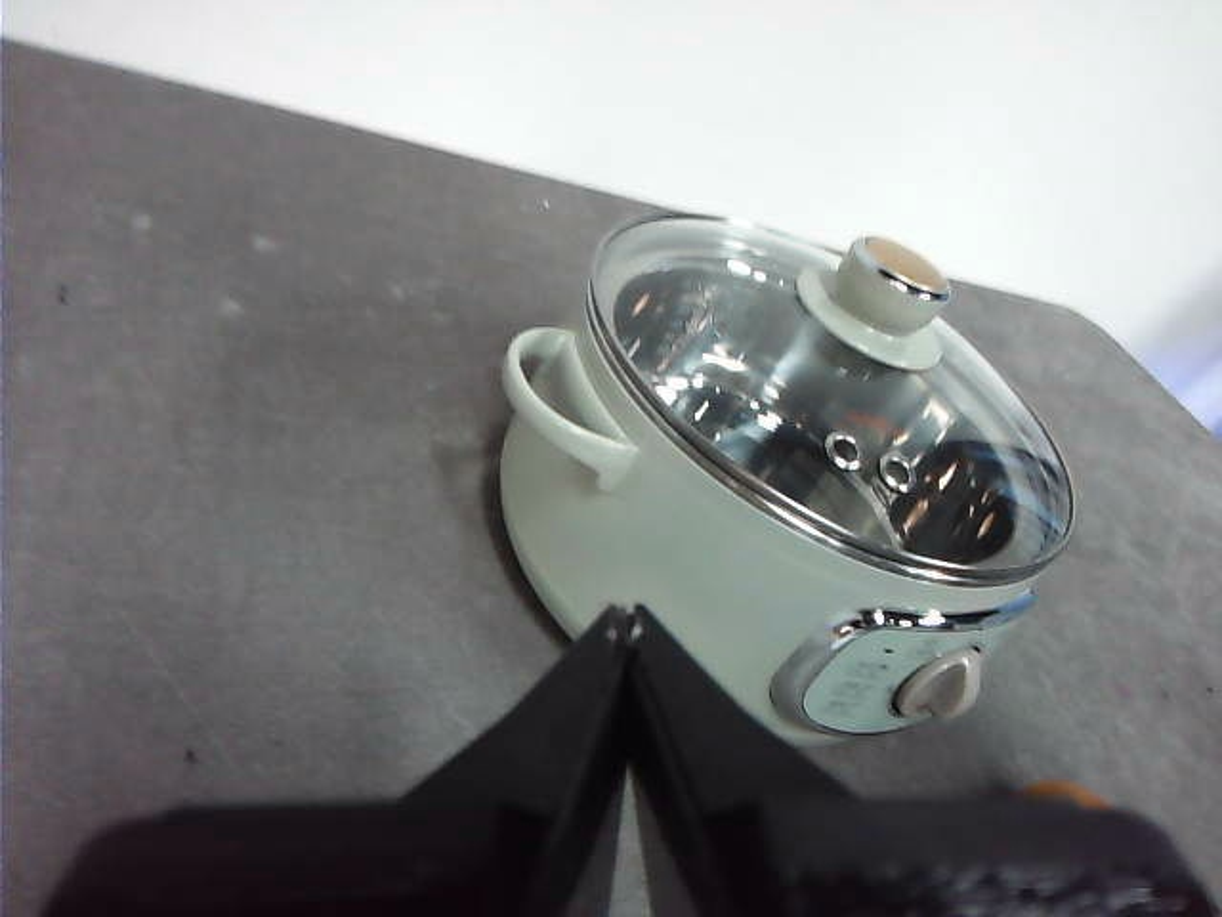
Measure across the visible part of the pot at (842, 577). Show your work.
Physical span ≈ 22.1 cm
Edge pixels: (519, 335), (1034, 582)
Span in the image = √((1034 - 519)² + (582 - 335)²) = 571 px
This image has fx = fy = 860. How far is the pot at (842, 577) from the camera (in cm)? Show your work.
Depth = focal length × physical span / span in the image = 860 × 22.1 / 571 = 33.3 cm
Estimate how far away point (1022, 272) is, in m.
1.014
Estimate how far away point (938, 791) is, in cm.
42.4
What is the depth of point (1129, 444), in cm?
84.2
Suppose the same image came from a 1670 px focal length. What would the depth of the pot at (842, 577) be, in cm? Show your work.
Depth = focal length × physical span / span in the image = 1670 × 22.1 / 571 = 64.6 cm
